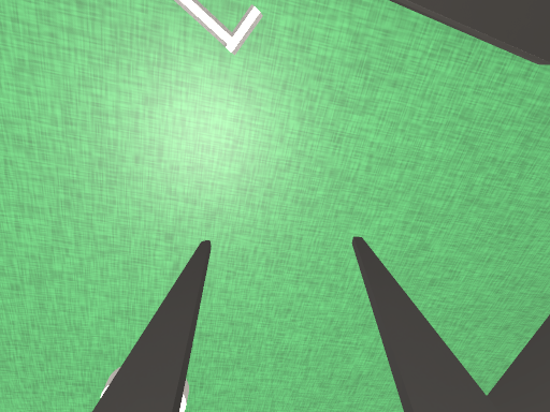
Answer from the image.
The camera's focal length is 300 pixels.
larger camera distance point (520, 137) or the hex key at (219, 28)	point (520, 137)
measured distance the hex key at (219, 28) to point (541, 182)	29.4 cm
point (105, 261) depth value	26.5 cm
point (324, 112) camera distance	22.3 cm
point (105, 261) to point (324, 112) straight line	22.7 cm
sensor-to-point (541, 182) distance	26.1 cm
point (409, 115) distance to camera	22.9 cm
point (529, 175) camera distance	25.7 cm
